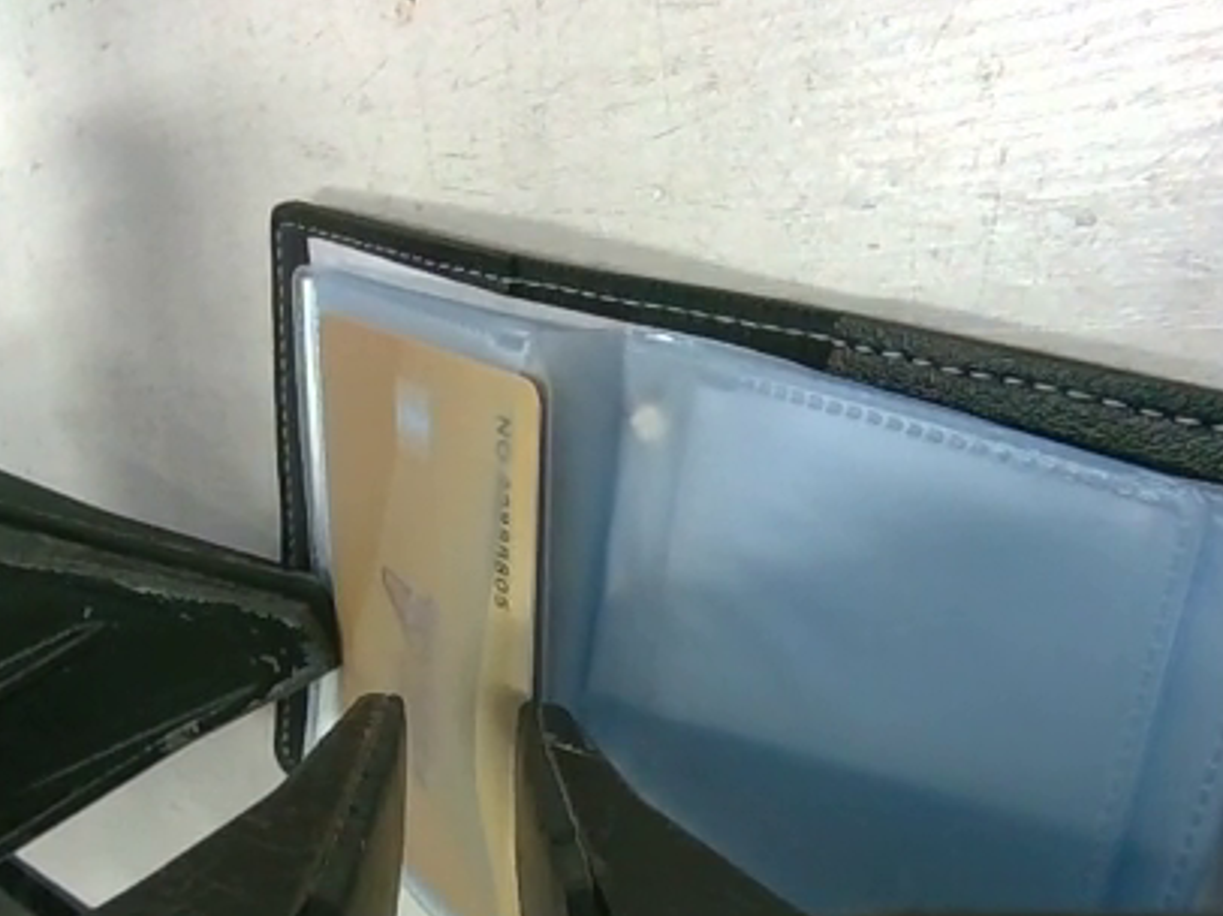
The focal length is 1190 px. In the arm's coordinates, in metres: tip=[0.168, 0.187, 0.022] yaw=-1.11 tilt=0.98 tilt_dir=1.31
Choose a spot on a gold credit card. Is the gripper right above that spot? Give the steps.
Gold credit card: at (432, 432)
Spot straight below the gripper: (586, 675)
Offset right in the image ≈ -0.016 m
Offset up in the image ≈ 0.033 m
Image right, in the arm's axes = (cos(yaw), sin(yaw)) = (cos(-1.11), sin(-1.11)) = (0.445, -0.896)
Image up, in the arm's axes = (-sin(yaw), cos(yaw)) = (0.896, 0.445)
Move = offset right * image right + offset up * image up = -0.016 * (0.445, -0.896) + 0.033 * (0.896, 0.445) = (0.022, 0.029) m
New position = tip + move = (0.168, 0.187) + (0.022, 0.029) = (0.190, 0.216) m
Length of the move = sqrt(0.022^2 + 0.029^2) = 0.036 m
Lined up (within 0.02 m)? 0.036 >= 0.02, so no
